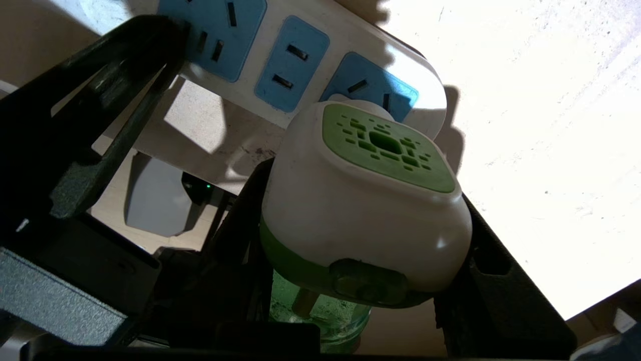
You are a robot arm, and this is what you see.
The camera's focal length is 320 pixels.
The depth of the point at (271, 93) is 148 mm.
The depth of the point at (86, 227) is 118 mm.
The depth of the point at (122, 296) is 112 mm.
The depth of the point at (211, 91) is 152 mm.
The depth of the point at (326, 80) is 143 mm.
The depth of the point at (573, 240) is 187 mm.
